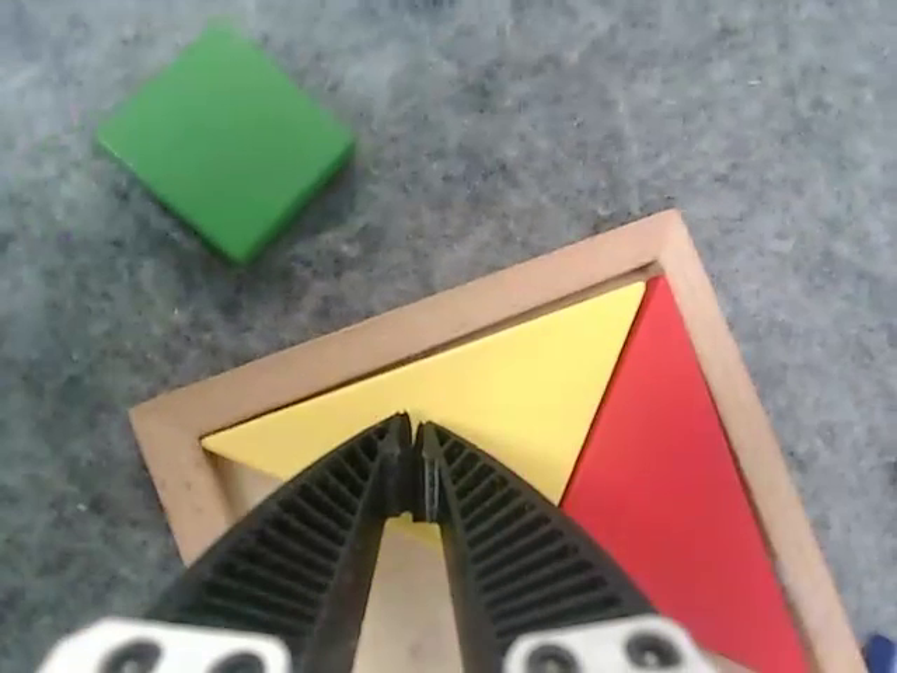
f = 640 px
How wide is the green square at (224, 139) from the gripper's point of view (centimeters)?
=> Approximately 4.0 centimeters
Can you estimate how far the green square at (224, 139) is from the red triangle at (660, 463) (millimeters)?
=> Approximately 123 millimeters
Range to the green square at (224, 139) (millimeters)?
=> Approximately 134 millimeters
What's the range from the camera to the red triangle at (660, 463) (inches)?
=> Approximately 6.1 inches
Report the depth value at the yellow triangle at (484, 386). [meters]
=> Approximately 0.147 meters
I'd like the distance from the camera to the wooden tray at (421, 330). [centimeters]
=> Approximately 14.6 centimeters
